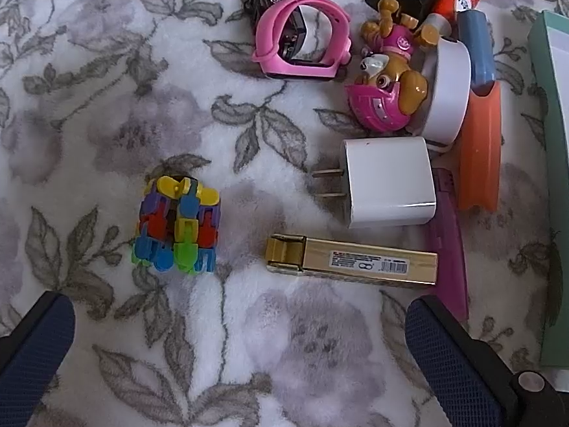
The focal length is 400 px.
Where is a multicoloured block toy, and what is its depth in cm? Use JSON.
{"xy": [177, 231], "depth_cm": 17.1}
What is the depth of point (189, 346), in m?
0.179
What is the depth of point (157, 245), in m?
0.173
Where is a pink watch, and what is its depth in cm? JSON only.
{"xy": [270, 26], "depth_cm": 19.2}
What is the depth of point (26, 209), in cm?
21.9
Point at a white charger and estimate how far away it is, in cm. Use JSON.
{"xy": [385, 173], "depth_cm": 17.5}
